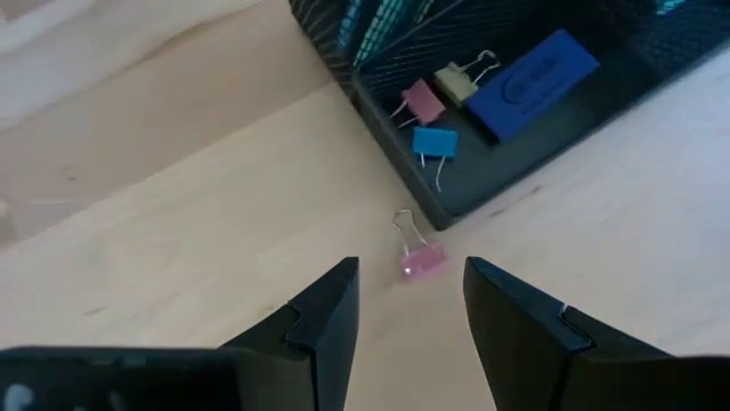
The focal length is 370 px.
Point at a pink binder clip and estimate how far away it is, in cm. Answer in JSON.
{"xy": [421, 262], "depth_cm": 13.9}
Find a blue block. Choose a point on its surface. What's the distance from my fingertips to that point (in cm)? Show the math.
Where the fingertips would meet: at (402, 273), depth ≈ 11.0 cm
Blue block: at (530, 79), depth ≈ 13.8 cm
Ahead = object depth - fingertip depth = 13.8 - 11.0 = 2.8 cm
Right of the fingertips ≈ 5.1 cm
Down from the fingertips ≈ -6.8 cm
Straight-line distance = √(ahead² + right² + down²) = √(2.8² + 5.1² + (-6.8)²) = 8.9 cm
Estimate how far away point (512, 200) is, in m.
0.14
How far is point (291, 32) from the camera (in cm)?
15.4
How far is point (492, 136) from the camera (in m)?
0.14
